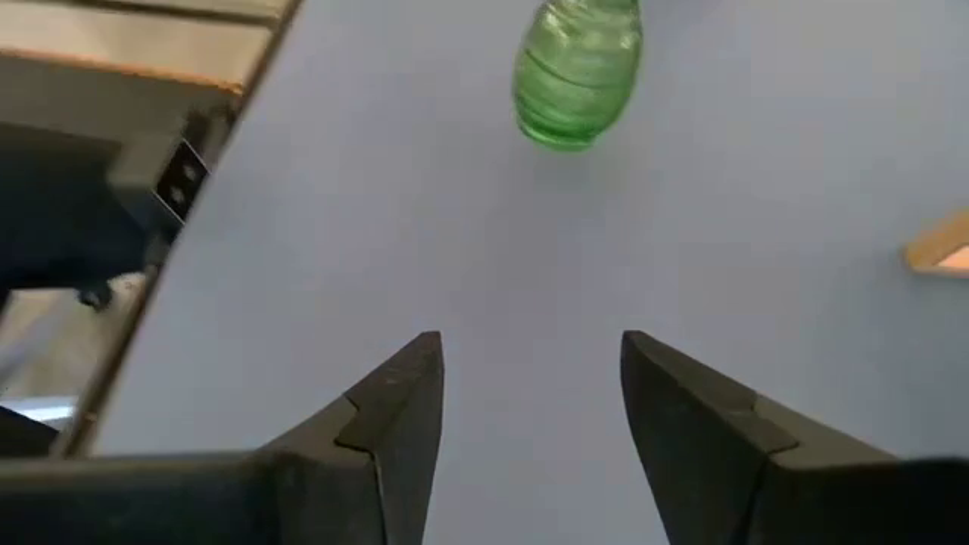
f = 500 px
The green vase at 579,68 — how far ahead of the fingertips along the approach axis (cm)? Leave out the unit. 20.2
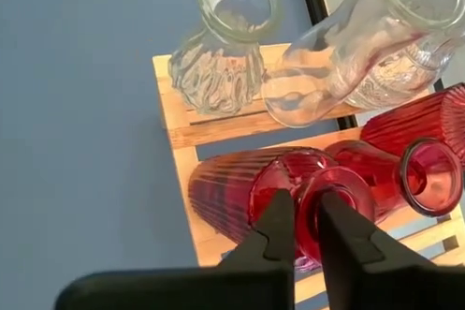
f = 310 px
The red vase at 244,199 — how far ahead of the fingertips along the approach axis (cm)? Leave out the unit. 1.4
